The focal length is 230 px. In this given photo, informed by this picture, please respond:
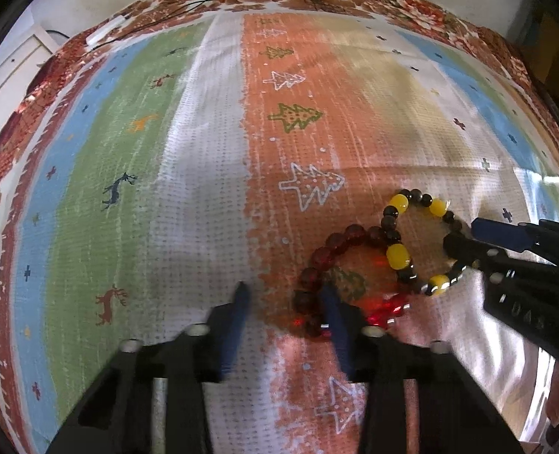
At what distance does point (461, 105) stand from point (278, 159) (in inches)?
10.67

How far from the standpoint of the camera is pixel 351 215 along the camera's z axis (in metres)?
0.14

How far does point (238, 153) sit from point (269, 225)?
0.06 m

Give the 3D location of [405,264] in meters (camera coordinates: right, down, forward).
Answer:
(0.068, 0.020, 0.110)

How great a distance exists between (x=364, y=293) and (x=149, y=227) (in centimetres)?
13.7

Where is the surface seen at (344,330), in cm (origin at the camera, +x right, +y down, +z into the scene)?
(2.5, 3.9, 7.8)

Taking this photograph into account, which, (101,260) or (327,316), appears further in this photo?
(101,260)

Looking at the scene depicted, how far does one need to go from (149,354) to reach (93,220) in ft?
0.42

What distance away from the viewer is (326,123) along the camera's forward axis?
168 mm

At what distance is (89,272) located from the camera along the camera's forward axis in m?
0.12

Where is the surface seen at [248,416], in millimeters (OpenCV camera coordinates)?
(-17, 98, 88)

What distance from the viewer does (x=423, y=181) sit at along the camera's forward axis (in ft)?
0.48

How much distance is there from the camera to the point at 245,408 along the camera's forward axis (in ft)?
0.30

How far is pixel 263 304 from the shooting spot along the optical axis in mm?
116

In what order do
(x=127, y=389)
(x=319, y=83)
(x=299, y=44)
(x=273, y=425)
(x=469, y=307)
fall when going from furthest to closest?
1. (x=299, y=44)
2. (x=319, y=83)
3. (x=469, y=307)
4. (x=273, y=425)
5. (x=127, y=389)

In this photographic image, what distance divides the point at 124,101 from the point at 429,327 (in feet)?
1.16

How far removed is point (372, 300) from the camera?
0.389 ft

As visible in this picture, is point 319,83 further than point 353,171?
Yes

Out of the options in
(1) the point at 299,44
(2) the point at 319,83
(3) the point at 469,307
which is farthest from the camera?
(1) the point at 299,44

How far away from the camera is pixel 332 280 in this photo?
0.12 meters

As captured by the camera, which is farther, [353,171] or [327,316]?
[353,171]

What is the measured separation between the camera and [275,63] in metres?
0.21

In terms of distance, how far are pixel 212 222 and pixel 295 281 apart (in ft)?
0.20
